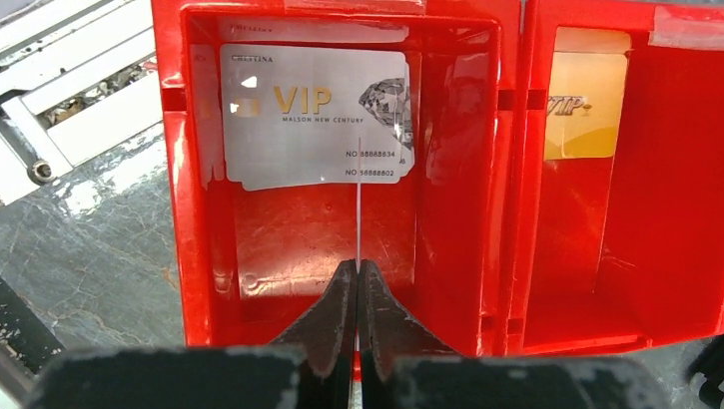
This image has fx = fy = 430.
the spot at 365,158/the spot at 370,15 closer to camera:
spot at 370,15
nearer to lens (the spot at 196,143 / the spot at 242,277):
spot at 196,143
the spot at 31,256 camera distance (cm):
21
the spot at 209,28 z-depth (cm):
15
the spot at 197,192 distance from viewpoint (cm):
14
